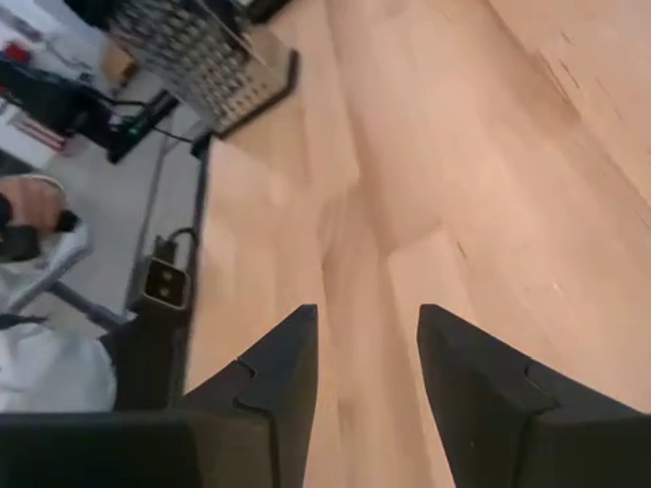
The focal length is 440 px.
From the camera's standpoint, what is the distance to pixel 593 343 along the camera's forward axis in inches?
7.17

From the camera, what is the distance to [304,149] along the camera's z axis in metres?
0.408

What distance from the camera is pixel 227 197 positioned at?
1.523 feet

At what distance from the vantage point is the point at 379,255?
28.5 cm

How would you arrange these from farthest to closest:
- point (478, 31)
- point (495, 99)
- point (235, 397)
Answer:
1. point (478, 31)
2. point (495, 99)
3. point (235, 397)

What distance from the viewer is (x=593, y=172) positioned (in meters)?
0.218

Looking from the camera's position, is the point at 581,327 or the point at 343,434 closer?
the point at 581,327

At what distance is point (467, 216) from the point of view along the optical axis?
0.255m

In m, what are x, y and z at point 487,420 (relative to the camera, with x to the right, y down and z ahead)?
(0.026, 0.028, 0.070)

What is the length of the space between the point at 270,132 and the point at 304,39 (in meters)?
0.147

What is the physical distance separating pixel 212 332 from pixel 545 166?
27.4cm

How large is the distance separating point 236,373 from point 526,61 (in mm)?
293

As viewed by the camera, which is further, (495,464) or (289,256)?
(289,256)

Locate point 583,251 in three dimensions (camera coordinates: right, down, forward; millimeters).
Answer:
(121, 4, 203)

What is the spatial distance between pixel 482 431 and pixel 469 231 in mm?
191

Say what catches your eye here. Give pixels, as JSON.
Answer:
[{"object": "person", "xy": [35, 202]}]

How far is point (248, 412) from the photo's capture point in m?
0.055

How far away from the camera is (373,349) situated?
0.253m
